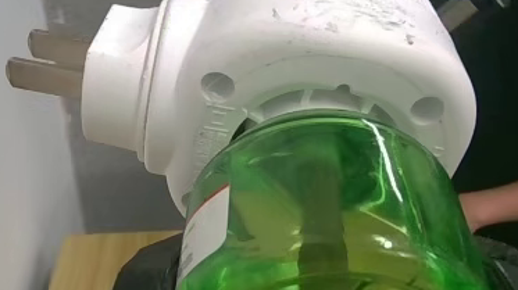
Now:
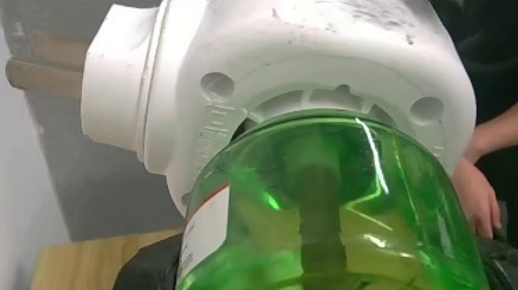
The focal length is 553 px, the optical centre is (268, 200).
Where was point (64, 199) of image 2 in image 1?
[84, 188]
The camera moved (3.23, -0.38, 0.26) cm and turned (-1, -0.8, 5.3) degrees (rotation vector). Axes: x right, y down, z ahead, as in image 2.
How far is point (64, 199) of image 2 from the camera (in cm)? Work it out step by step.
Match in image 1: (84, 188)
Lens distortion: small
With the camera's turn undone = (84, 188) rotated by (1, 0.8, -5.3) degrees = (92, 195)
Parallax in x = 92 - 64 = 28 px
Pixels from centre = 92 - 268 = -176 px
Depth = (focal length * move right - pixels from centre * move ahead) / parallax = (553 * 3.23 - (-176) * 0.26) / 28 = (1786.19 - (-45.76)) / 28 = 1831.95 / 28 = 65.4 cm
